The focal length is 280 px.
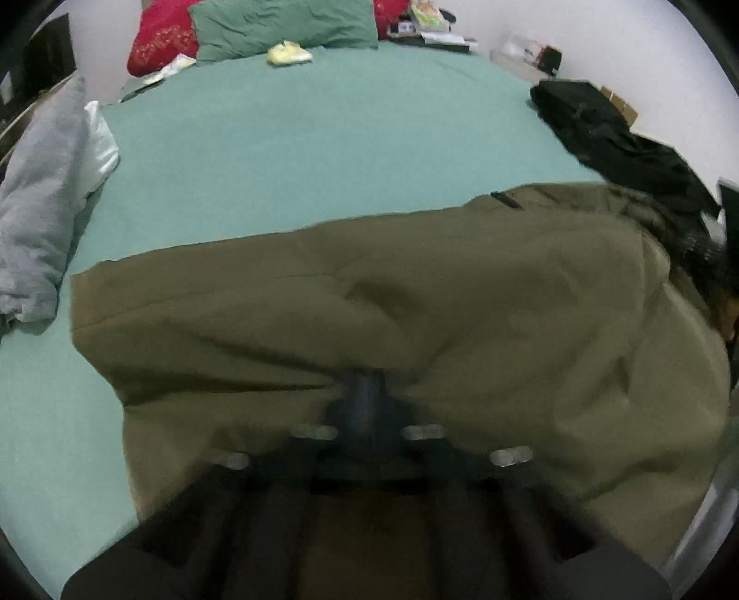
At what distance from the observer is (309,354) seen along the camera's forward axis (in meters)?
0.13

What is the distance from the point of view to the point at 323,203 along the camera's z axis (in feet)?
0.77

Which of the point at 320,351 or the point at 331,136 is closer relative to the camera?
the point at 320,351

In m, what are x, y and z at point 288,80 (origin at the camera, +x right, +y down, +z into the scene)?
(-0.147, -0.430, 0.412)

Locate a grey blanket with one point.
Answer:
(33, 207)

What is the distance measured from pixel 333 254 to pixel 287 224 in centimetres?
7.7

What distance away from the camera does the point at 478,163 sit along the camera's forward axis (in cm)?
29.3

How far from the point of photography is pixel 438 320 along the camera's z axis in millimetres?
140

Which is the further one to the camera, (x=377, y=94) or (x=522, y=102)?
(x=522, y=102)

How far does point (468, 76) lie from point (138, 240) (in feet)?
2.62

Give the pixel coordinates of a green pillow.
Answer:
[281,23]

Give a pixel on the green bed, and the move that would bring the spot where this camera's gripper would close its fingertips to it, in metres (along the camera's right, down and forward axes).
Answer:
(323, 138), offset (-0.049, -0.227, 0.160)

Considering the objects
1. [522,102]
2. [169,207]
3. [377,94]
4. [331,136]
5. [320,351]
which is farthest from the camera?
[522,102]

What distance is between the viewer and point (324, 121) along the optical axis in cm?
31.4

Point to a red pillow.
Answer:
(161,36)

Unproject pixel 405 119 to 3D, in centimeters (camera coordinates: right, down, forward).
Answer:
(5.6, -25.5, 33.4)

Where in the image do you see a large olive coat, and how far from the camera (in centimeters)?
[415, 300], 14.1 centimeters

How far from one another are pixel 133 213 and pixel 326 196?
0.22 meters

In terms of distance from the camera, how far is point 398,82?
42.9cm

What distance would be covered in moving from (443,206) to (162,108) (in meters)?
0.60

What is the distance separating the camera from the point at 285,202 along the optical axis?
0.23 meters

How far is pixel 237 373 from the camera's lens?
0.12 metres
